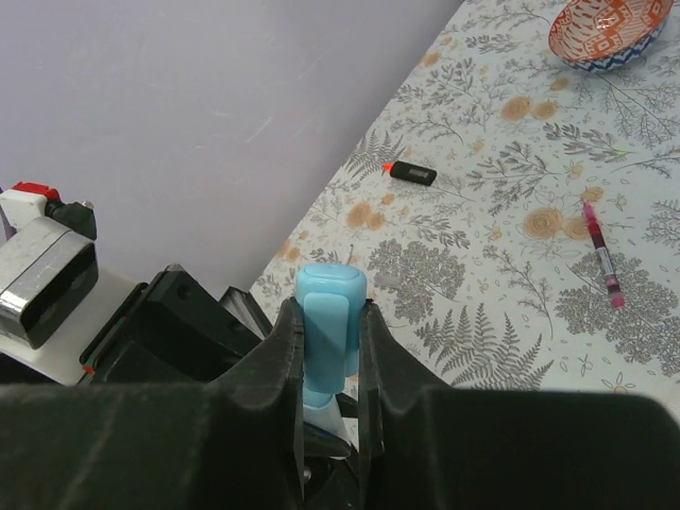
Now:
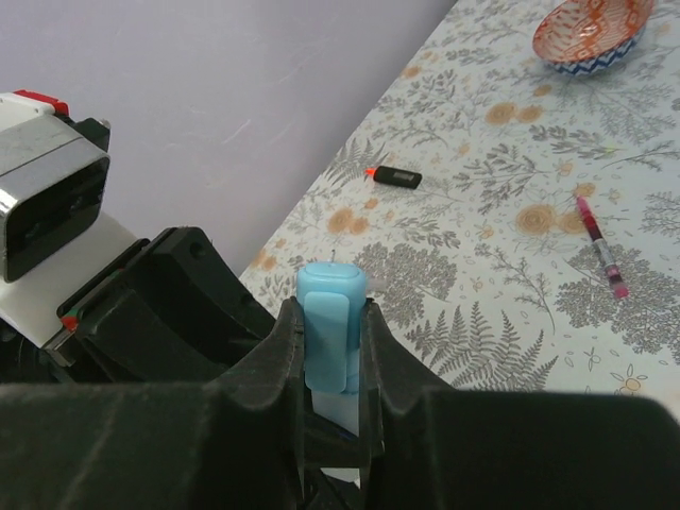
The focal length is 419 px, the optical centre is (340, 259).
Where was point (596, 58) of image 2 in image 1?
[611, 57]
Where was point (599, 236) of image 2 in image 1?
[602, 244]
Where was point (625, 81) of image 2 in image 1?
[644, 76]
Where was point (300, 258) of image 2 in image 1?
[321, 251]
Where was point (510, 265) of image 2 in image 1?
[515, 268]
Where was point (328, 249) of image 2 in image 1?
[347, 243]
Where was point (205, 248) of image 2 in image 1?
moved
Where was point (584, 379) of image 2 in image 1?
[576, 384]
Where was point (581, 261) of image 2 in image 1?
[583, 268]
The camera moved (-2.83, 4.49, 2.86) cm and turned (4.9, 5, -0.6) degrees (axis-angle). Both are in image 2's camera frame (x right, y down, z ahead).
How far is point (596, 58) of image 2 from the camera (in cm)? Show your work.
In image 1: (611, 57)
Lens distortion: small
Without the rotation = (611, 57) rotated by (-4.9, -5, 0.6) degrees = (555, 110)
Parallax in y = 110 - 58 = 52 px
Pixels from centre = 110 - 259 = -149 px
Depth = (focal length * move down - pixels from centre * move ahead) / parallax = (419 * 4.49 - (-149) * 2.86) / 52 = (1881.31 - (-426.14)) / 52 = 2307.45 / 52 = 44.4 cm
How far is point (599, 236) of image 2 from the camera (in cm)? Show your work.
In image 1: (602, 244)
Lens distortion: small
Without the rotation = (602, 244) rotated by (-4.9, -5, 0.6) degrees = (554, 282)
Parallax in y = 282 - 236 = 46 px
Pixels from centre = 282 - 259 = 23 px
Depth = (focal length * move down - pixels from centre * move ahead) / parallax = (419 * 4.49 - 23 * 2.86) / 46 = (1881.31 - 65.78) / 46 = 1815.53 / 46 = 39.5 cm
